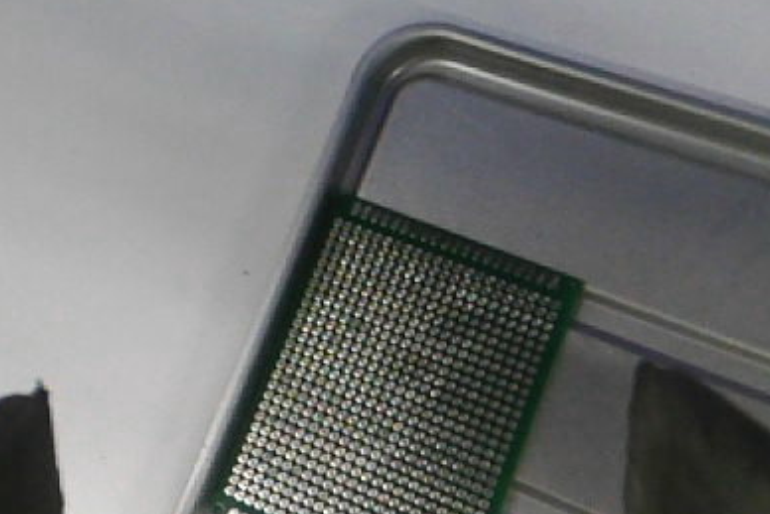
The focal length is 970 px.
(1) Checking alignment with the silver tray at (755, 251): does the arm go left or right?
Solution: right
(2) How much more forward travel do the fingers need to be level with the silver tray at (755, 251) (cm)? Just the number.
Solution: 9.9
